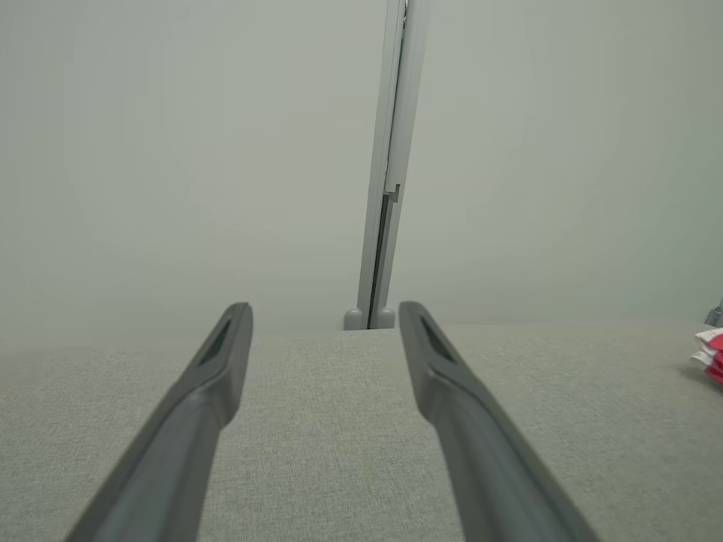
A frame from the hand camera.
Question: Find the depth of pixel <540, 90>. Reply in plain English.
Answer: The distance between the lens and pixel <540, 90> is 73.9 centimetres.

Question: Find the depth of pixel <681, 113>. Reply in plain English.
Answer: The distance between the lens and pixel <681, 113> is 83.2 centimetres.

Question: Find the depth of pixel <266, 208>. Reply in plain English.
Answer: The distance between the lens and pixel <266, 208> is 68.8 centimetres.

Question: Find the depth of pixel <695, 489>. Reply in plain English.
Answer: The distance between the lens and pixel <695, 489> is 26.8 centimetres.

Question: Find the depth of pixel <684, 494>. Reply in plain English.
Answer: The distance between the lens and pixel <684, 494> is 26.2 centimetres.

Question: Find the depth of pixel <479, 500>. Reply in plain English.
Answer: The distance between the lens and pixel <479, 500> is 5.9 centimetres.

